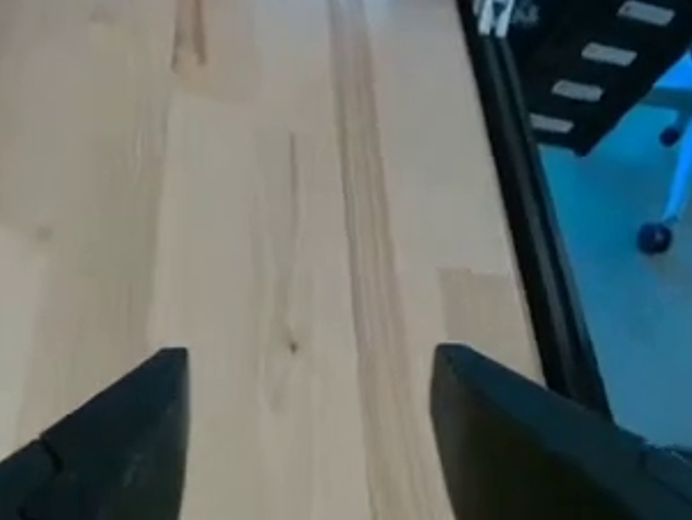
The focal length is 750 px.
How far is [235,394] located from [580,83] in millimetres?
497

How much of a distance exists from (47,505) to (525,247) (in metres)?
0.38

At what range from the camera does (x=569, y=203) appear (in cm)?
176.7

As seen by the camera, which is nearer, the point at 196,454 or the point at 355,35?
the point at 196,454

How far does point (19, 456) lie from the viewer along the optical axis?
67 mm

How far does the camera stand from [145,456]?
0.247 ft

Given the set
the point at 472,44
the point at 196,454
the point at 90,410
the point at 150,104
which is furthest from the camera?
the point at 472,44

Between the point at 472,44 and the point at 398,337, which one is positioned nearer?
the point at 398,337

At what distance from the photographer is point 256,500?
291mm

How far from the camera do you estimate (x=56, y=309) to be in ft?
0.98

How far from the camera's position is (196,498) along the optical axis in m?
0.28

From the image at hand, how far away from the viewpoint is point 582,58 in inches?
26.15

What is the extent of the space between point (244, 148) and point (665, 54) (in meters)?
0.44

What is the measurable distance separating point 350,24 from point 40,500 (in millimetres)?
445

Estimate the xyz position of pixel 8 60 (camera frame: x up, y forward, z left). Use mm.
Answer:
(103, 359, 174)

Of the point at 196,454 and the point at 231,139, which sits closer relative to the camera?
the point at 196,454

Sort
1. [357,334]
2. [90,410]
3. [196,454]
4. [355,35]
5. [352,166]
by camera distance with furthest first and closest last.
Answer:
1. [355,35]
2. [352,166]
3. [357,334]
4. [196,454]
5. [90,410]

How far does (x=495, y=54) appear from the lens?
19.72 inches

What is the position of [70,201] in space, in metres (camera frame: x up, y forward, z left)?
(0.027, 0.330, 0.128)

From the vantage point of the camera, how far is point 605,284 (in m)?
1.67

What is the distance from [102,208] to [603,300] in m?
1.46

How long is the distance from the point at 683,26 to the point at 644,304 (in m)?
1.12

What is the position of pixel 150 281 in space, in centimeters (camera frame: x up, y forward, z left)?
(-1.0, 32.4, 8.7)
